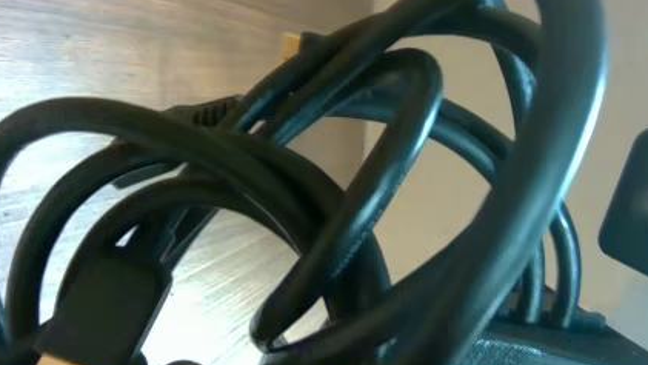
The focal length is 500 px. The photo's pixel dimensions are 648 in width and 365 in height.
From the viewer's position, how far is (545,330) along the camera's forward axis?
115 mm

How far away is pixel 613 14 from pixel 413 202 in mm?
407

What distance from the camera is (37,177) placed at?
349mm

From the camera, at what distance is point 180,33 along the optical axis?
0.451 m

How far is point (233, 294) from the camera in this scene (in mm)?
579

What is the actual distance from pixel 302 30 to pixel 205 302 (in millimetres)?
347

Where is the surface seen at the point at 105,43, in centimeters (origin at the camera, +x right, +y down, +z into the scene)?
(-16.1, -10.2, 38.4)

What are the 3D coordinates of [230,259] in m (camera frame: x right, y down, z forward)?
(-0.105, 0.087, 0.563)

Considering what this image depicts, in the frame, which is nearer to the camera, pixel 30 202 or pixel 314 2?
pixel 30 202

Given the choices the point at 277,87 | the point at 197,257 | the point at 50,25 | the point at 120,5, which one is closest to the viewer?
the point at 277,87

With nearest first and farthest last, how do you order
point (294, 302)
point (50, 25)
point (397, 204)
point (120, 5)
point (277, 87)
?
point (294, 302) < point (277, 87) < point (50, 25) < point (120, 5) < point (397, 204)

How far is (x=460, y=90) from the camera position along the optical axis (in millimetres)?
790

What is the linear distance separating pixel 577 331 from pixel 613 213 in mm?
48

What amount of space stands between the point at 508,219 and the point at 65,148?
368 mm

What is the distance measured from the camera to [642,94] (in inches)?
26.93

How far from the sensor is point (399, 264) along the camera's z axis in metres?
0.901

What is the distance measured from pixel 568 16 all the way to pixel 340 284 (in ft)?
0.190

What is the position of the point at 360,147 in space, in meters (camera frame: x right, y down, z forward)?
(0.065, -0.059, 0.861)

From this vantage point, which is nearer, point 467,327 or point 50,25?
point 467,327

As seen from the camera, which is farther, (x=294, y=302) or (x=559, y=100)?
(x=294, y=302)

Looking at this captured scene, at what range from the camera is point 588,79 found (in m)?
0.065

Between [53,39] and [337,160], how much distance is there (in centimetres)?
48.6

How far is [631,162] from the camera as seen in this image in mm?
146
